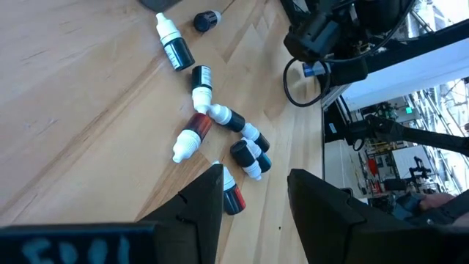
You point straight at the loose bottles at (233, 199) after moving 0.5 inches left and 2.5 inches down.
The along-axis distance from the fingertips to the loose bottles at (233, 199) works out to 2.9 inches.
